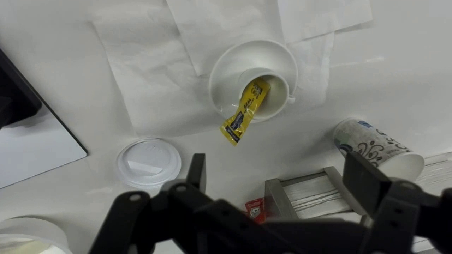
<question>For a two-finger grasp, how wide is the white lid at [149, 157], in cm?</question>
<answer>9.1 centimeters</answer>
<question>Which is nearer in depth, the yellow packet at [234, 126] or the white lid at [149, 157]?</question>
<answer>the yellow packet</answer>
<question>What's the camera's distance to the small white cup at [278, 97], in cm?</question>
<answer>32.9 centimeters</answer>
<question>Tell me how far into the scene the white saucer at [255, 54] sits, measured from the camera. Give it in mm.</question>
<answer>323 millimeters</answer>
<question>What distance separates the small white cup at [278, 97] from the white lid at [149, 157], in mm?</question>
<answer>207 millimeters</answer>
